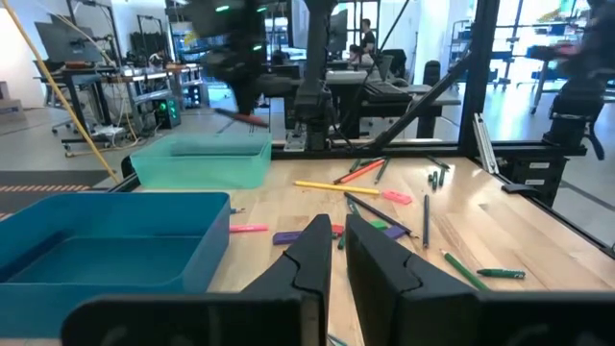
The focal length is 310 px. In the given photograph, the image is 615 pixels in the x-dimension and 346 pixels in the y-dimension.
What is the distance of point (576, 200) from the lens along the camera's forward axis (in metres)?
2.489

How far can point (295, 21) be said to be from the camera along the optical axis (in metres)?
1.163

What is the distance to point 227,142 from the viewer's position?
2.495ft

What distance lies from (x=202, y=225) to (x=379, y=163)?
0.428 m

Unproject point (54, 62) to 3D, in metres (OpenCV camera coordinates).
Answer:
(-3.087, -1.365, 3.712)

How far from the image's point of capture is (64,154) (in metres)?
3.902

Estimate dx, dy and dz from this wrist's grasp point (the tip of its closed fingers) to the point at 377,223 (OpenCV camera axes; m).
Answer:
(0.091, 0.052, 0.359)

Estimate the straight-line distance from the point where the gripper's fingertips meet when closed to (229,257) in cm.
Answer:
32.4

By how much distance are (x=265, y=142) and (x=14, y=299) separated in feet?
1.586

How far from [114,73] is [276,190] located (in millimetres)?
5006

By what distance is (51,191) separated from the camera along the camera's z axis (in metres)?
2.827

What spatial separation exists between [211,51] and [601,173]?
12.851 feet

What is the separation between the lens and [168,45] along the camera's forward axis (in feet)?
16.672

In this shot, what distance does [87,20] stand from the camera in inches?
169.09

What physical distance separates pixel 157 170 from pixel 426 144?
0.640m

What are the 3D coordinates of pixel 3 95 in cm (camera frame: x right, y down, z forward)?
(-476.9, -125.1, 479.7)

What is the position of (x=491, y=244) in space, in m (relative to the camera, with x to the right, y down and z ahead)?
(0.242, 0.092, 0.412)

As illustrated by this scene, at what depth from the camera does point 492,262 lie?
0.375 m

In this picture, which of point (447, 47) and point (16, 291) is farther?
point (447, 47)

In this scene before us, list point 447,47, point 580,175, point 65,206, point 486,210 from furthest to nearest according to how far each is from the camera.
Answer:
point 447,47 → point 580,175 → point 486,210 → point 65,206

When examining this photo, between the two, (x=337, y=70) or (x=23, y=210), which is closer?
(x=23, y=210)

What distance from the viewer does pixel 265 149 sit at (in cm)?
66.5

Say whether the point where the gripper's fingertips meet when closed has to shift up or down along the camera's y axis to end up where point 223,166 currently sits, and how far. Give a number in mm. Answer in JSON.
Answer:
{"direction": "up", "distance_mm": 37}

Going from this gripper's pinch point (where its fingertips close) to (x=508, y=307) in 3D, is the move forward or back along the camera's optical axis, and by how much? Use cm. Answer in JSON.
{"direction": "back", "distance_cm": 7.4}

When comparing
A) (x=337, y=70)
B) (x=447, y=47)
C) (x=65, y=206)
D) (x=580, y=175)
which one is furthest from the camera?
(x=447, y=47)

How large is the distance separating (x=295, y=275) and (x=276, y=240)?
372 millimetres
